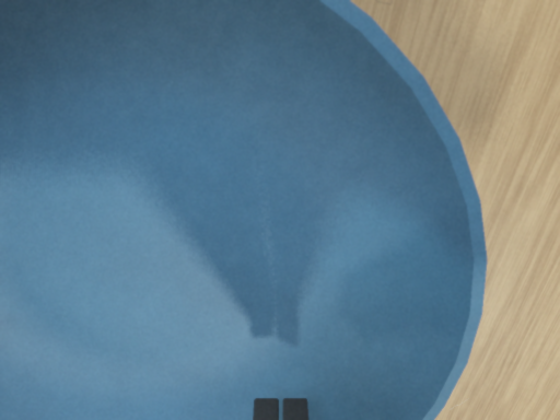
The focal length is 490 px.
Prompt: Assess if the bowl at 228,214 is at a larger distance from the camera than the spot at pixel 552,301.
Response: no

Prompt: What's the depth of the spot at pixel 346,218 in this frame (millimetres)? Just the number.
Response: 130

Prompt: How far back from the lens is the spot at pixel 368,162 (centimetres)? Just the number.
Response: 11.7

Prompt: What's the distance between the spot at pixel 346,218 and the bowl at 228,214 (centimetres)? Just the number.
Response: 3.2

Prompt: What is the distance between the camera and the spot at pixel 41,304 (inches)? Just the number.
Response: 5.7

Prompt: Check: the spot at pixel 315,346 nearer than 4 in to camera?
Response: no

